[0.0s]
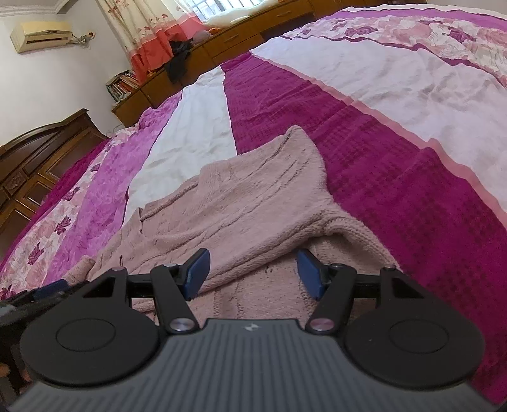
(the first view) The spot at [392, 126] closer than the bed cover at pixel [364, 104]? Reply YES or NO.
YES.
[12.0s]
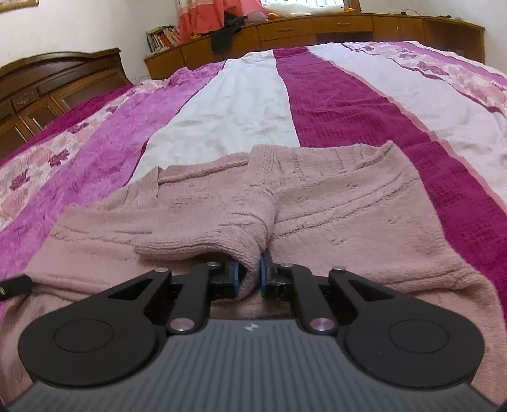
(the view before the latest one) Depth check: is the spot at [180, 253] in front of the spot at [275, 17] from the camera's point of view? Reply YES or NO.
YES.
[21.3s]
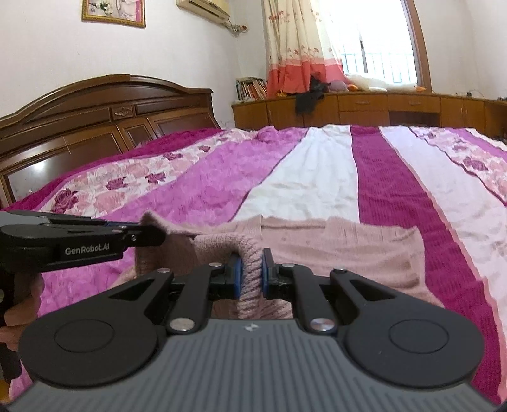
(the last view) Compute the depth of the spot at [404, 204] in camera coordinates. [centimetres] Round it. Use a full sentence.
Relative to the camera, the spot at [404, 204] sits at a depth of 44 centimeters.
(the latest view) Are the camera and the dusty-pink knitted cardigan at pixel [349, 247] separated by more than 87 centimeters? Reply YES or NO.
NO.
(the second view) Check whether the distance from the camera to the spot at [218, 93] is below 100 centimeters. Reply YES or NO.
YES.
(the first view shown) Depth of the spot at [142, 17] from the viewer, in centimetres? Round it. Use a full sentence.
The depth of the spot at [142, 17] is 172 centimeters.
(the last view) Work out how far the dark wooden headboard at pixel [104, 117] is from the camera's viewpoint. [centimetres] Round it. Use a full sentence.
The estimated depth of the dark wooden headboard at pixel [104, 117] from the camera is 112 centimeters.
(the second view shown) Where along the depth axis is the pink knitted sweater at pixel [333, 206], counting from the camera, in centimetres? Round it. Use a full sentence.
The pink knitted sweater at pixel [333, 206] is at a depth of 20 centimeters.
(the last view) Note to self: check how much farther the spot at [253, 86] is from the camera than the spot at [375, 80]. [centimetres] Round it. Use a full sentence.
The extra depth of the spot at [253, 86] over the spot at [375, 80] is 54 centimeters.
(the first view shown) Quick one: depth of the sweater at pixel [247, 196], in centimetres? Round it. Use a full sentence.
Relative to the camera, the sweater at pixel [247, 196] sits at a depth of 26 centimeters.
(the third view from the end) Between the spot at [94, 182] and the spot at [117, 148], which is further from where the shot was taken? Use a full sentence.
Out of the spot at [117, 148] and the spot at [94, 182], the one further from the camera is the spot at [117, 148].
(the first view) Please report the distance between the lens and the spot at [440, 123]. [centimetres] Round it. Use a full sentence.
The spot at [440, 123] sits 18 centimeters from the camera.
